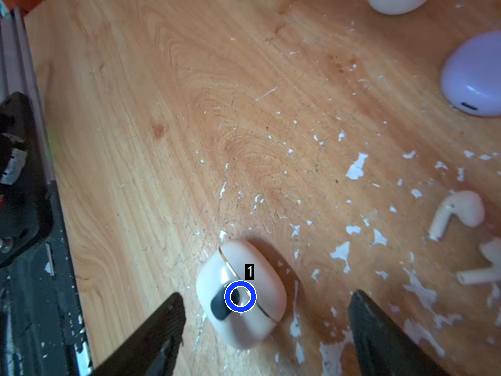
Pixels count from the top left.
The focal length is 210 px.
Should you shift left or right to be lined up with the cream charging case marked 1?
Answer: left
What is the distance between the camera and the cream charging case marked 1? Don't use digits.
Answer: twelve centimetres
